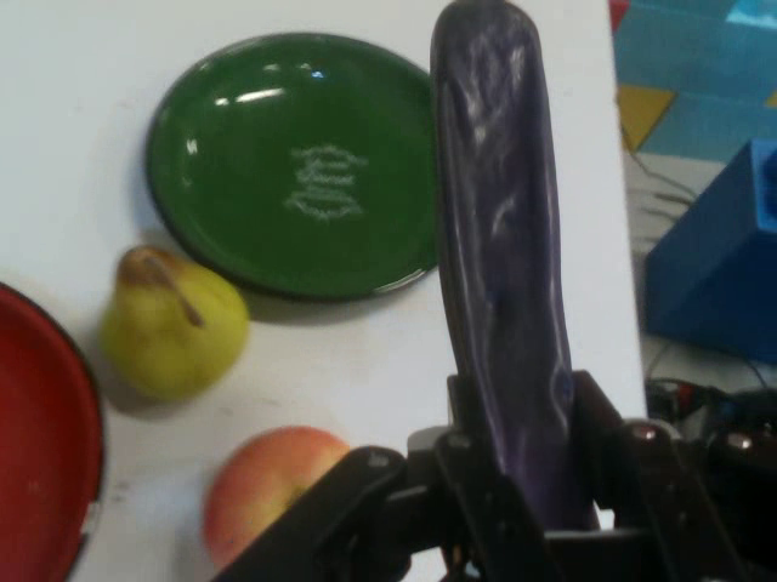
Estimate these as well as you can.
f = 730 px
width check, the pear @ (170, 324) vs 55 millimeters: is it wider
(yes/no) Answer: Yes.
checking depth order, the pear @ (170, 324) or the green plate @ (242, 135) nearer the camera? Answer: pear
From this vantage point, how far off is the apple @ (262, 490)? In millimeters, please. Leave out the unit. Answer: 333
